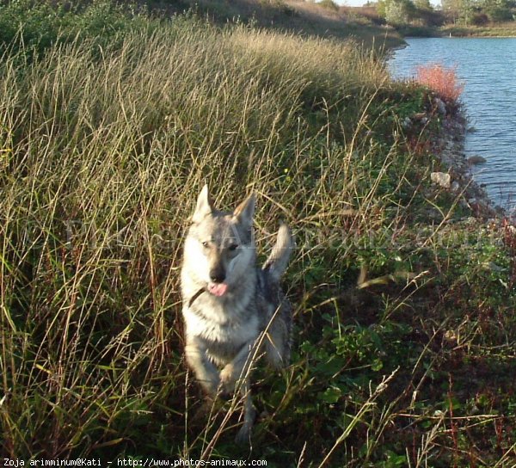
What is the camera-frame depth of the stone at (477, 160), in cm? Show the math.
Edge pixels: (467, 161), (485, 159)
Physical span across the view ~ 33.2 cm
Span in the image = sqrt((485 - 467)**2 + (161 - 159)**2) = 18 px
Focal length ~ 550 px
Depth = focal length * physical span / span in the image = 550 * 33.2 / 18 = 1014.4 cm
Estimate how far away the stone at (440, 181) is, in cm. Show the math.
Edge pixels: (430, 179), (451, 179)
Physical span across the view ~ 27.7 cm
Span in the image = 451 - 430 = 21 px
Depth = focal length * physical span / span in the image = 550 * 27.7 / 21 = 725.5 cm
